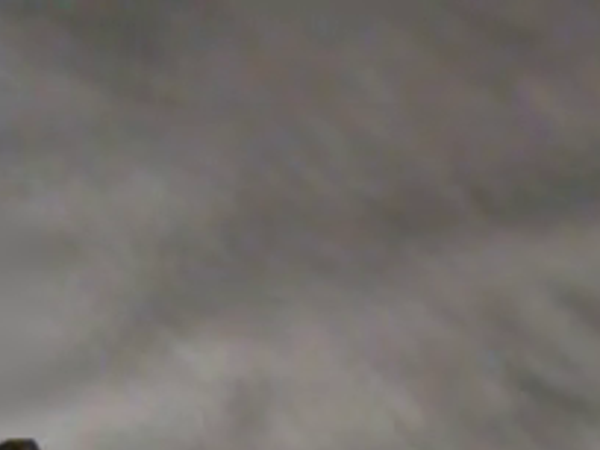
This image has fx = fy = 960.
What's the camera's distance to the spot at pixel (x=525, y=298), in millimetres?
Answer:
135 mm
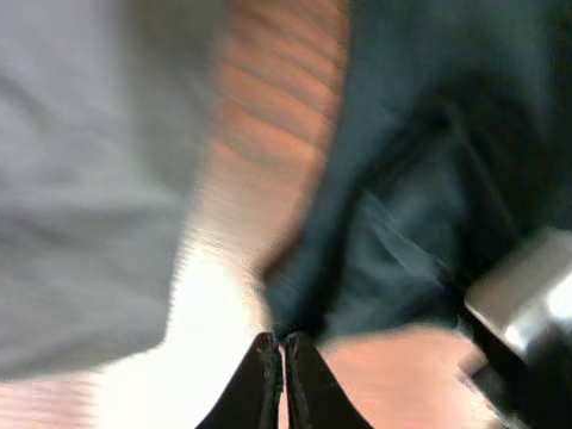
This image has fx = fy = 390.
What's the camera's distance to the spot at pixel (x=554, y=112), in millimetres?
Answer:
227 mm
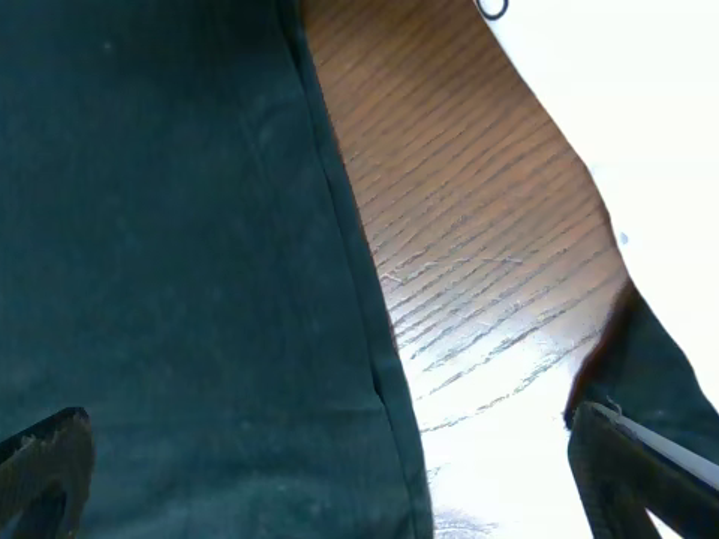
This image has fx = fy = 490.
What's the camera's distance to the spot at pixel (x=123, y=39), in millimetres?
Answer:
163 mm
